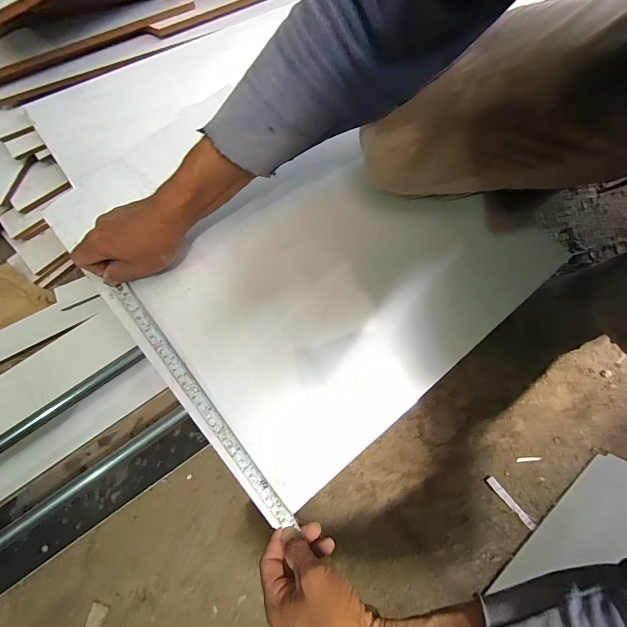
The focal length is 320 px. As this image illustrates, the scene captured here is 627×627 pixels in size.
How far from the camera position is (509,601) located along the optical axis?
265mm

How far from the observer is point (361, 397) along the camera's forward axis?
0.38 metres

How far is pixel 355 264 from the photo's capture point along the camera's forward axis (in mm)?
416

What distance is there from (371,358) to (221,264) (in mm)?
222

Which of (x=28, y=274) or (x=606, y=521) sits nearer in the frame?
(x=606, y=521)

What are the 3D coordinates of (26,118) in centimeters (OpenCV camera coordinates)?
(-40.4, -27.5, 45.4)

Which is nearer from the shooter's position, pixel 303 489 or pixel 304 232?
pixel 303 489

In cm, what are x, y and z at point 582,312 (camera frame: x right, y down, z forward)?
(40.3, -0.2, 48.3)

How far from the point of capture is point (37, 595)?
44.7 centimetres

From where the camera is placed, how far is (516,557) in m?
0.45

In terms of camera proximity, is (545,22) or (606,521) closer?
(545,22)

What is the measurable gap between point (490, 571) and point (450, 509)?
0.09m

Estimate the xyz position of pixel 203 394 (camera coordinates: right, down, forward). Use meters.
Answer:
(-0.129, 0.094, 0.376)

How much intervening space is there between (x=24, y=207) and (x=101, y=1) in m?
0.31

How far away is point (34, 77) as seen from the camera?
0.45m

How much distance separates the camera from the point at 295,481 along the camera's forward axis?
1.185ft

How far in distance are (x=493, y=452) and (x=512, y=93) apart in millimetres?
468

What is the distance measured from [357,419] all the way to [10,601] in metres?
0.55

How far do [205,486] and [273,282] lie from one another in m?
0.32

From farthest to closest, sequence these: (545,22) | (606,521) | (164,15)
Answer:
(164,15) → (606,521) → (545,22)

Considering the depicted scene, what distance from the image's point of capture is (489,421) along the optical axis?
0.50 metres

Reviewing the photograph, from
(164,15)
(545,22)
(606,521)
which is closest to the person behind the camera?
(545,22)

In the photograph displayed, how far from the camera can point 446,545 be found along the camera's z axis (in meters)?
0.46
